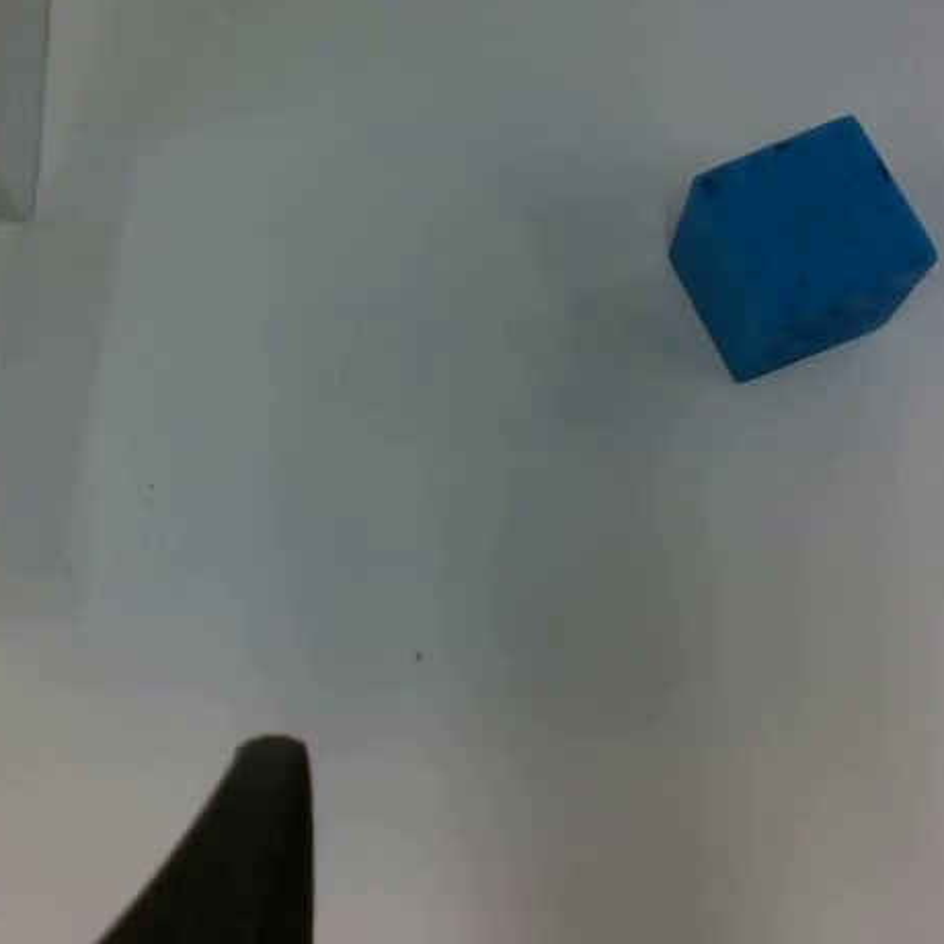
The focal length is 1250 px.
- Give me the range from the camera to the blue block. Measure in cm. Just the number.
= 34.6
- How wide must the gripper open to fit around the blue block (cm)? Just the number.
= 6.8
